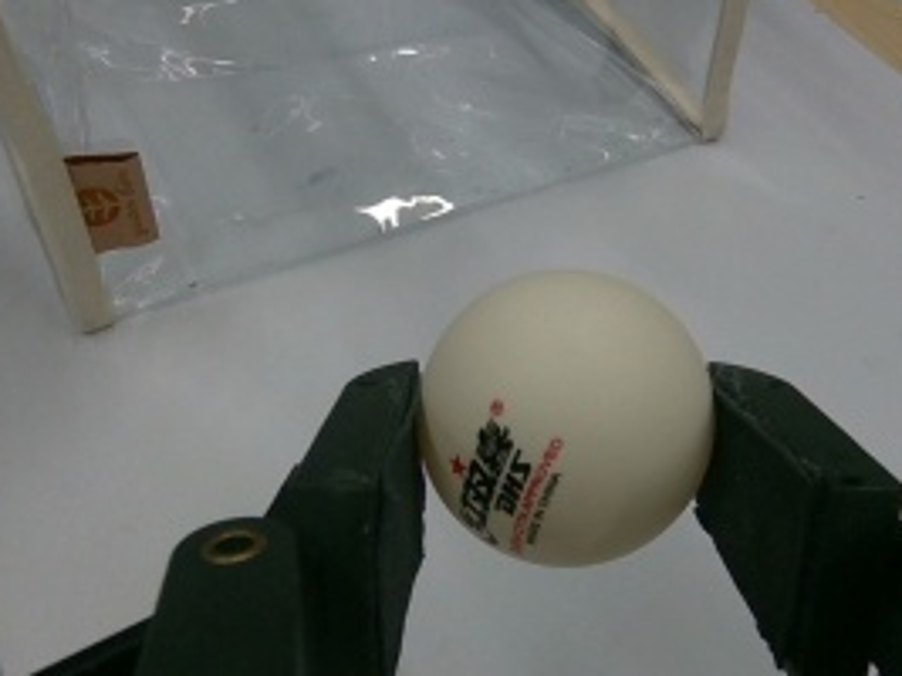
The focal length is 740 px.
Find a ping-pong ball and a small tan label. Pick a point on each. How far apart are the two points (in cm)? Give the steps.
Ping-pong ball: at (565, 420), depth ≈ 7.0 cm
Small tan label: at (106, 174), depth ≈ 18.7 cm
Offset in the image plane ≈ 12.1 cm
Depth offset = 18.7 − 7.0 = 11.7 cm
Straight-line distance = √(offset in the image plane² + depth offset²) = √(12.1² + 11.7²) = 16.8 cm
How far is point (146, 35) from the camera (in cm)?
30.5
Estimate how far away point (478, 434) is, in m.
0.073
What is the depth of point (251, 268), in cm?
24.2
